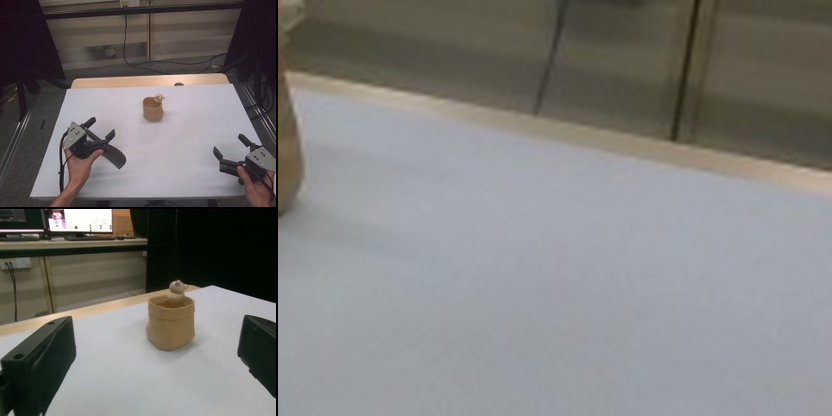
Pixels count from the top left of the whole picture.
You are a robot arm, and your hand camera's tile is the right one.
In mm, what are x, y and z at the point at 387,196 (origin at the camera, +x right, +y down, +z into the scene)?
(-80, -5, 388)

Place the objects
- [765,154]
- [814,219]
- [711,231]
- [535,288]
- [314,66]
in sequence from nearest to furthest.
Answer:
[535,288], [711,231], [814,219], [765,154], [314,66]

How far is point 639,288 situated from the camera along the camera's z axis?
331 millimetres

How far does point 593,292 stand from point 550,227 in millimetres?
57

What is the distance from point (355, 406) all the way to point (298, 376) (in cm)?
2.4

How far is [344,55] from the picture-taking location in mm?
1694

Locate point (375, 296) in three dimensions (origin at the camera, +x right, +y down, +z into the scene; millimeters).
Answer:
(-67, 33, 304)

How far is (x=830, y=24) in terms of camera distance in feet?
4.79

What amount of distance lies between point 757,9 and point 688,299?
1.25 metres

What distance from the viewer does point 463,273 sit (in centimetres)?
32.6

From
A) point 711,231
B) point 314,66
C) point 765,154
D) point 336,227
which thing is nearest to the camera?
point 336,227

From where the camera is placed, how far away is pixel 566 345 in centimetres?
28.9

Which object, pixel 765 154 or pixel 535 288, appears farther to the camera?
pixel 765 154

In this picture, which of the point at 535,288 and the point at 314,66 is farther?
the point at 314,66

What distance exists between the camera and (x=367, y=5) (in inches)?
64.50

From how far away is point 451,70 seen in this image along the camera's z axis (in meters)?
1.65

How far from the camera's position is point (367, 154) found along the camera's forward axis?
434mm

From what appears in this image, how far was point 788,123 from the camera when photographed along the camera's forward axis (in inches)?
60.82

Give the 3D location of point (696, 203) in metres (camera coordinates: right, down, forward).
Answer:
(0.067, -0.002, 0.417)

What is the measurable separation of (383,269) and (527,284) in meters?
0.06

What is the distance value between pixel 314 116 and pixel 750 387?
1.016 feet

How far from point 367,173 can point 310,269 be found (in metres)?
0.10
